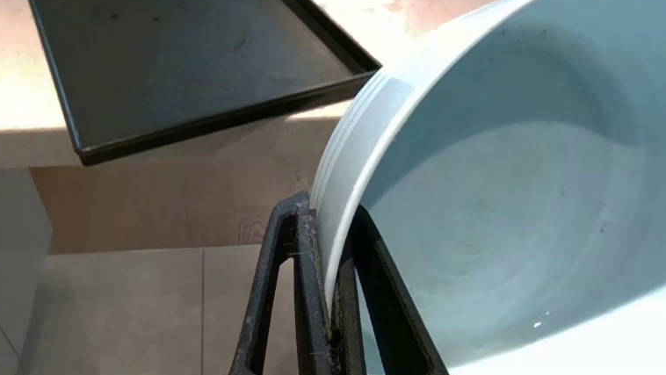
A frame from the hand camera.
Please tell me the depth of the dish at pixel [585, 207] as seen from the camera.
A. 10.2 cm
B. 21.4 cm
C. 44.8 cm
B. 21.4 cm
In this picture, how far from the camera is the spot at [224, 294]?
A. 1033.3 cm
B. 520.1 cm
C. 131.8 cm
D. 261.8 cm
C. 131.8 cm
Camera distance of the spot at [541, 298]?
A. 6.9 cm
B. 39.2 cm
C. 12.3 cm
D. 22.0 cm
D. 22.0 cm
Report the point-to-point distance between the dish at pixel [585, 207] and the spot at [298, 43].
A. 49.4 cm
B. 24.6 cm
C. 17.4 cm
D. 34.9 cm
D. 34.9 cm
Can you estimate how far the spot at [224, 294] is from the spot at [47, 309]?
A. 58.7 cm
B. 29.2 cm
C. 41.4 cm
C. 41.4 cm
